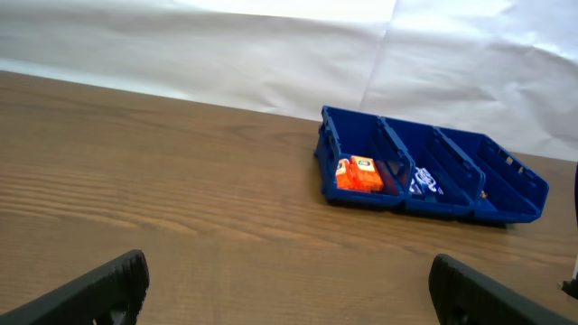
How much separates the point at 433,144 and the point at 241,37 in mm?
384

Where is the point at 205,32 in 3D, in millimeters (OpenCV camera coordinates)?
(-142, -240, 535)

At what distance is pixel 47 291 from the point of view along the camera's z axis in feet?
0.778

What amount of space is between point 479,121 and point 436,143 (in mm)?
227

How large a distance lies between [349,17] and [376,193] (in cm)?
31.7

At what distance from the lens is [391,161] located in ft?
1.346

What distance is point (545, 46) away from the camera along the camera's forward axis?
1.764 ft

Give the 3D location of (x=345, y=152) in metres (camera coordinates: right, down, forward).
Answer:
(0.111, -0.020, 0.519)

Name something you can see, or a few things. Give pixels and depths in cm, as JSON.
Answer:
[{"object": "tray", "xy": [424, 153], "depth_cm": 50.1}]

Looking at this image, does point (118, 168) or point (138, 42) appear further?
point (138, 42)

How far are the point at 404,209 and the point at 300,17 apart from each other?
0.362 meters

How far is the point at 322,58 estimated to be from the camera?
0.541 m

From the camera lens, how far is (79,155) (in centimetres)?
39.1

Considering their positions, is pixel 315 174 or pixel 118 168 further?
pixel 315 174

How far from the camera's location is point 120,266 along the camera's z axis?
0.086 metres

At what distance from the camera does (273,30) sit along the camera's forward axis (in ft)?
1.709

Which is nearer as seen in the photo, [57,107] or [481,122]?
[57,107]

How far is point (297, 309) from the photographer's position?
26.5 centimetres
